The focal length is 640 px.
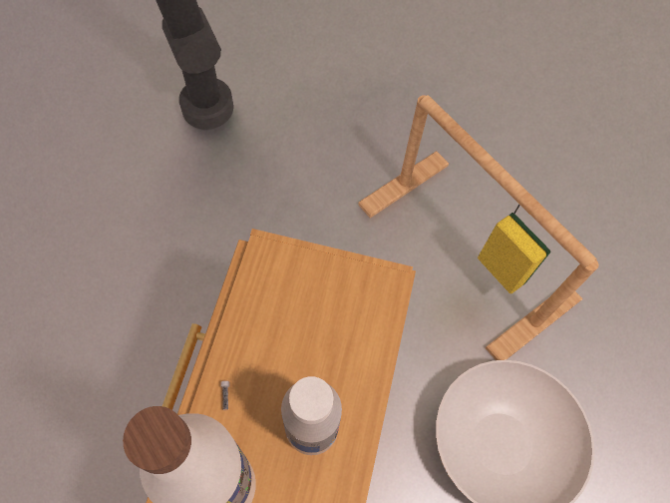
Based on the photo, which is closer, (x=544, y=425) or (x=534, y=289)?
(x=544, y=425)

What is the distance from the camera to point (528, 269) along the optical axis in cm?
79.4

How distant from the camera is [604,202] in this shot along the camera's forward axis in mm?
1012

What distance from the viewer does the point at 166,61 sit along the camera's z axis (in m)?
1.111

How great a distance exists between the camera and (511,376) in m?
0.854

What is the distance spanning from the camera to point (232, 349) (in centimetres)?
55.9

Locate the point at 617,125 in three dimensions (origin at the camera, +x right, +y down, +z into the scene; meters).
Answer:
(0.468, -0.209, 1.077)

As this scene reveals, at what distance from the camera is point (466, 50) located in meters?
1.139

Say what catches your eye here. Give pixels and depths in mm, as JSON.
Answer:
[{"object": "bottle", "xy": [311, 415], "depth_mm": 427}, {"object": "sponge", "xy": [512, 252], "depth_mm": 801}, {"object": "bowl", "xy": [514, 435], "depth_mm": 848}]

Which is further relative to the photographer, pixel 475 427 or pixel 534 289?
pixel 534 289

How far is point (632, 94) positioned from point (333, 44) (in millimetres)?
520

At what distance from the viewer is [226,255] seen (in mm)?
952

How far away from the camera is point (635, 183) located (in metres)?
1.028

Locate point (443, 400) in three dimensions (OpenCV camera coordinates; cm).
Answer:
(13.6, 18.8, 80.8)

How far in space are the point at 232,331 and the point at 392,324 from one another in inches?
5.64

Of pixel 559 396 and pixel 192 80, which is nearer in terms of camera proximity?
pixel 559 396

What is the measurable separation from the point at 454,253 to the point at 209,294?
14.54 inches

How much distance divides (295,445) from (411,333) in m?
0.432
